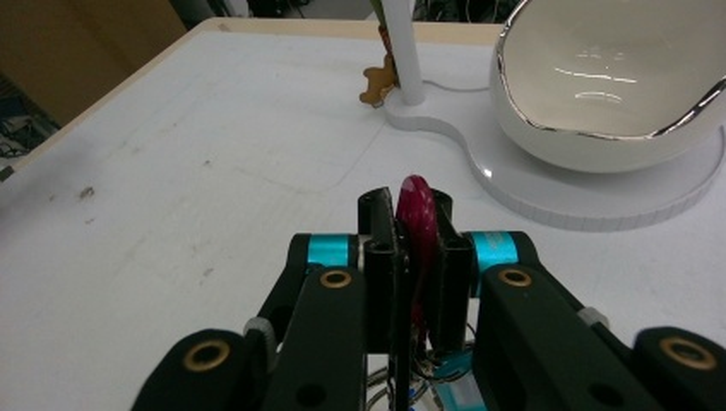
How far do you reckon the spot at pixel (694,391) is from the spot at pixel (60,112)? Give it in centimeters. About 218.7 centimeters.
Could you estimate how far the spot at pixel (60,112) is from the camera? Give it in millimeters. About 1666 millimeters.
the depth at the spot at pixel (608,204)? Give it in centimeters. About 23.6 centimeters.
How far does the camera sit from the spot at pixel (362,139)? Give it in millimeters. About 358 millimeters.
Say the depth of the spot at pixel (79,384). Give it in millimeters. About 272 millimeters.
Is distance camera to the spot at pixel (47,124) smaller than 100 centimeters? No.
